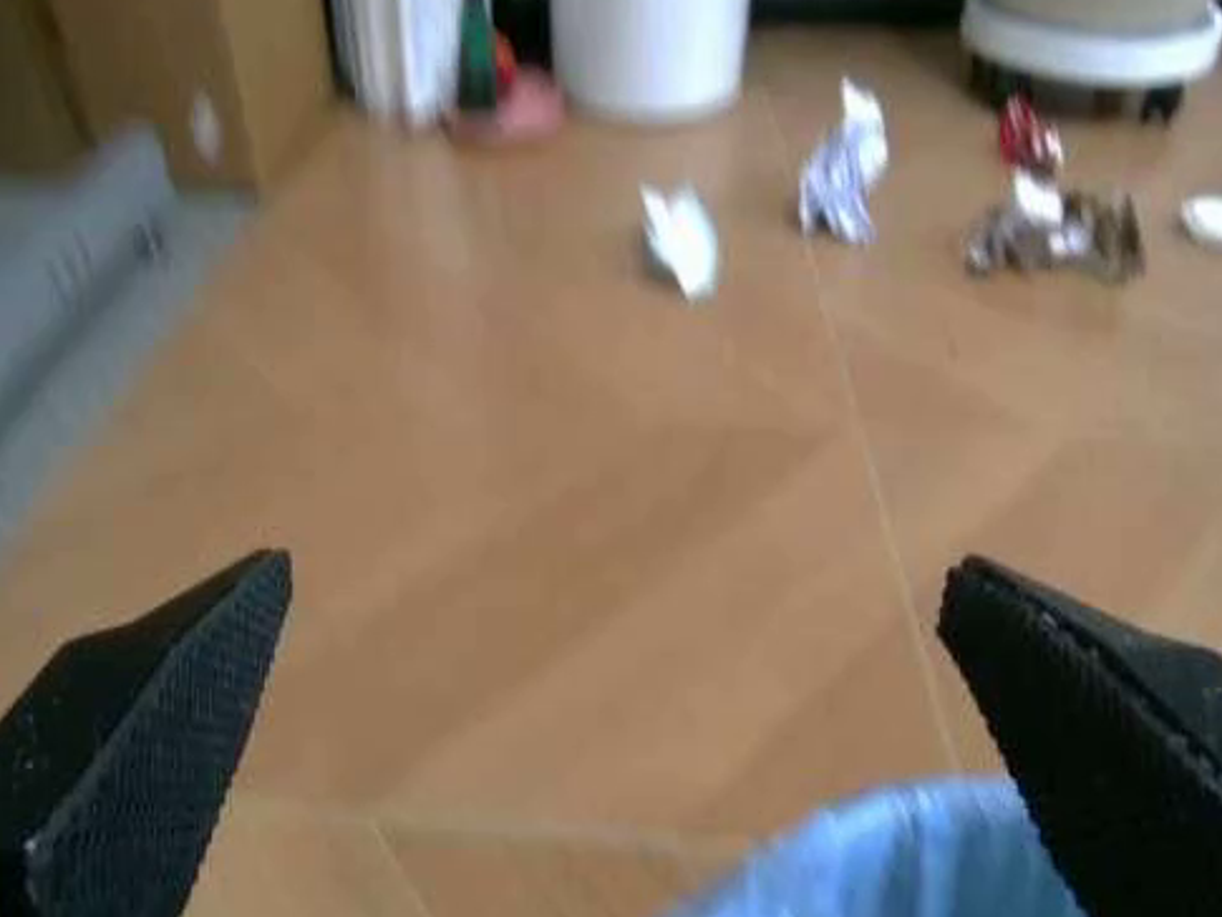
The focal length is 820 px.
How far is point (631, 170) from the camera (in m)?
1.209
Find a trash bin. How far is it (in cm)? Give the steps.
Pixel: (648, 36)
Endpoints: (555, 42), (744, 42)
Apparent span = 744 - 555 = 189 px
True span ≈ 31.4 cm
Depth = focal length · true span / apparent span = 820 · 31.4 / 189 = 136.2 cm
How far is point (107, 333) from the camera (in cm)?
92.7
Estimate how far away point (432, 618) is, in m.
0.642
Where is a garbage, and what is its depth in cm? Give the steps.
Pixel: (845, 170)
Endpoints: (814, 154), (885, 168)
Apparent span = √((885 - 814)² + (168 - 154)²) = 72 px
True span ≈ 9.8 cm
Depth = focal length · true span / apparent span = 820 · 9.8 / 72 = 111.6 cm
